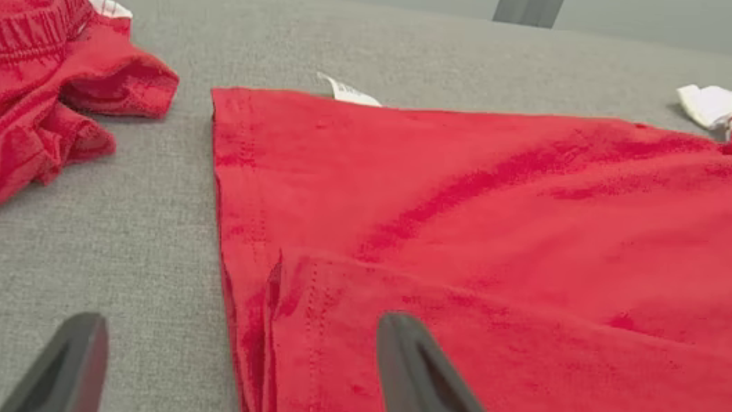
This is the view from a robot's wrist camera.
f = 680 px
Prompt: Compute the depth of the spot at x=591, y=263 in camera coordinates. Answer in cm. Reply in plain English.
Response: About 29.0 cm from the camera.

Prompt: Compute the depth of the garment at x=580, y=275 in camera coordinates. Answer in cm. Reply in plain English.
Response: About 28.3 cm from the camera.

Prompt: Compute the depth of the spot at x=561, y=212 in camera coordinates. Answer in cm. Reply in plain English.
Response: About 31.1 cm from the camera.

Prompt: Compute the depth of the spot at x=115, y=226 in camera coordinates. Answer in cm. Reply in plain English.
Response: About 25.0 cm from the camera.

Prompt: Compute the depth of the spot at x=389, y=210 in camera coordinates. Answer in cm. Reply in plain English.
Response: About 27.9 cm from the camera.

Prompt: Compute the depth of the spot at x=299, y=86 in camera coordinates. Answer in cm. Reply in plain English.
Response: About 36.4 cm from the camera.

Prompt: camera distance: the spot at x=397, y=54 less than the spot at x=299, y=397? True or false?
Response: false

